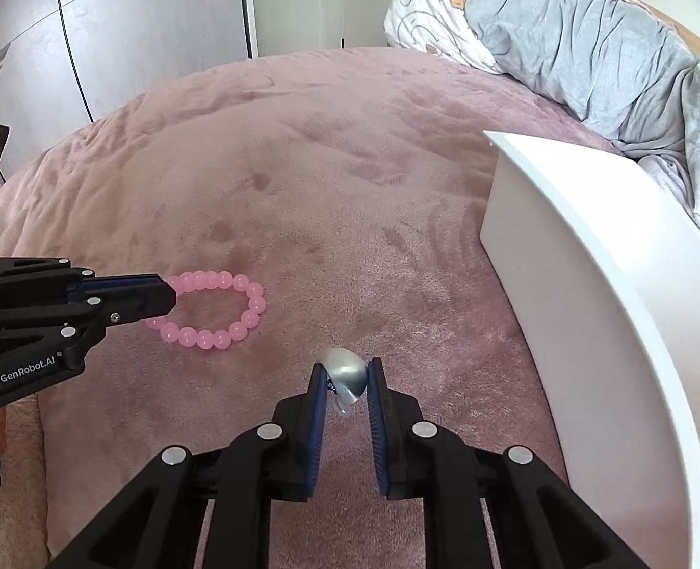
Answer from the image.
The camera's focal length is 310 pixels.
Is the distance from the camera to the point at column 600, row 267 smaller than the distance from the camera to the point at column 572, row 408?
yes
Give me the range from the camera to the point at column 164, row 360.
178 millimetres
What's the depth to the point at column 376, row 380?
102 millimetres
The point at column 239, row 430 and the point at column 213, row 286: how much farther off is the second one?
61 millimetres
